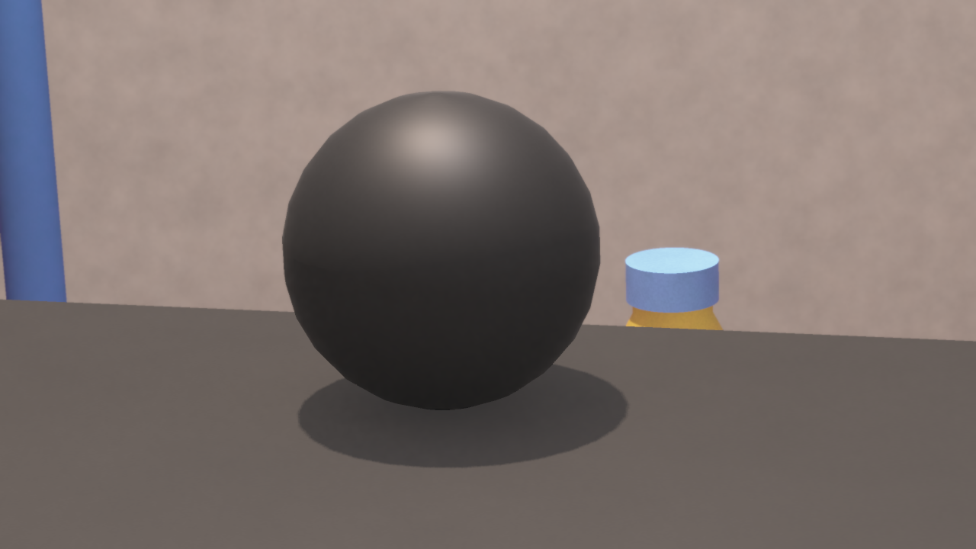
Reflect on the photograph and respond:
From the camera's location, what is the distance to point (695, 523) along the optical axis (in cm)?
46.2

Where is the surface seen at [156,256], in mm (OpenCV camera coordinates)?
(-447, -24, 3375)

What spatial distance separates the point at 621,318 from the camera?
337.4 centimetres

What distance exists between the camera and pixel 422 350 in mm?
498

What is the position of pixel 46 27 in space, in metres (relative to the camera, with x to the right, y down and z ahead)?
(-0.581, -0.326, 3.292)

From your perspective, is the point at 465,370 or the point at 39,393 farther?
the point at 39,393

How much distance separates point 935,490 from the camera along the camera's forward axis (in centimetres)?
47.4

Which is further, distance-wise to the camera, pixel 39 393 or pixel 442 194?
pixel 39 393

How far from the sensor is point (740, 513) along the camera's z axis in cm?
46.6

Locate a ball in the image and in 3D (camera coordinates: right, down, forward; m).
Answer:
[441,250], at (-0.009, -0.005, 0.491)

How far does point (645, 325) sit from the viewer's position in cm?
80.0

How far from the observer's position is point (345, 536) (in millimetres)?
462

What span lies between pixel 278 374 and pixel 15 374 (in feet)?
0.196

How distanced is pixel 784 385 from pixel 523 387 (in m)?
0.056

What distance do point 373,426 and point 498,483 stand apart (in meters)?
0.044

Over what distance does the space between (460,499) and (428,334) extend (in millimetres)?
36

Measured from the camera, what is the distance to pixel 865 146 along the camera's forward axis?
329.5 centimetres
